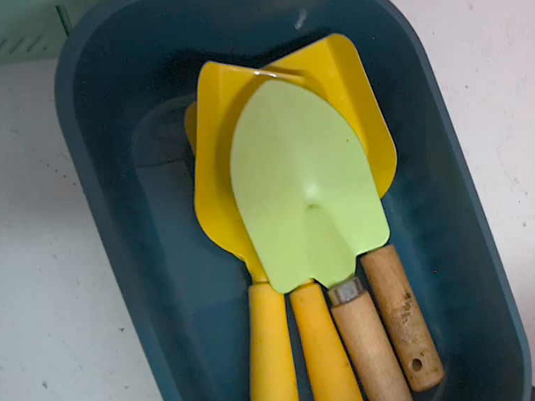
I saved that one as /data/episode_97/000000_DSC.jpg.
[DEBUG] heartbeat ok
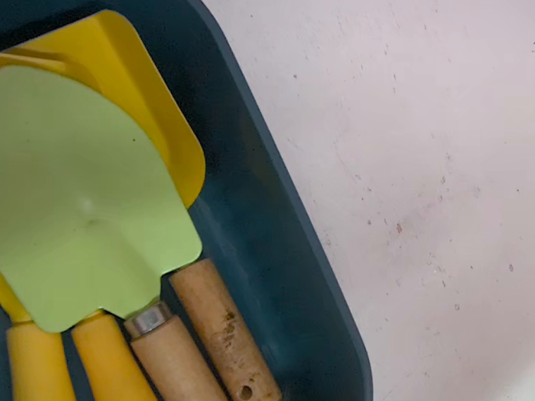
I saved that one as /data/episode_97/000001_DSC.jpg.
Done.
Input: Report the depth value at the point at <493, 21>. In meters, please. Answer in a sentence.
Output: In camera coordinates, the point at <493, 21> has a depth of 0.434 m.
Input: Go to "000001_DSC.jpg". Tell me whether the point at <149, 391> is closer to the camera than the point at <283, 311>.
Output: Yes.
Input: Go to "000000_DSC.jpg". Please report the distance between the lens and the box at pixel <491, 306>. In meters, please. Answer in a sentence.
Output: The box at pixel <491, 306> lies at roughly 0.232 m from the camera.
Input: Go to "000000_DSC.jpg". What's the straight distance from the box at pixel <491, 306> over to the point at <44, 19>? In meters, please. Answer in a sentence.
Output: The 3D distance between the box at pixel <491, 306> and the point at <44, 19> comes to 0.242 m.
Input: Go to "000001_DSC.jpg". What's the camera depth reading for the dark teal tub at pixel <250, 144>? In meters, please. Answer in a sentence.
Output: Measured from the camera, the dark teal tub at pixel <250, 144> is 0.240 m away.
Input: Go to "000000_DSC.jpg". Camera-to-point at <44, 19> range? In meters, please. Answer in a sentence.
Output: The point at <44, 19> appears at a camera distance of 0.249 m.
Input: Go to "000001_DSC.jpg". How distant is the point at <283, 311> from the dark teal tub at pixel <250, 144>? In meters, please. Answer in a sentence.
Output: Between the dark teal tub at pixel <250, 144> and the point at <283, 311>, the distance is 0.088 m.
